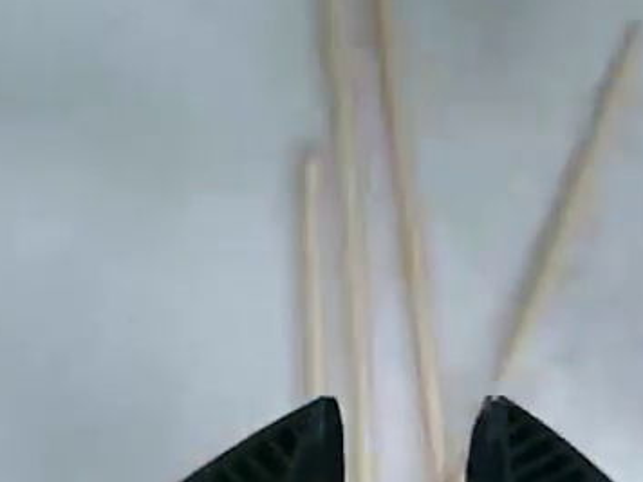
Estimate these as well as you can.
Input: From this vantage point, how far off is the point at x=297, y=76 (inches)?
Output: 8.8 inches.
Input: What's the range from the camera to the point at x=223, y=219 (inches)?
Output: 8.8 inches.
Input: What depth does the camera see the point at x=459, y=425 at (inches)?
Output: 9.5 inches.
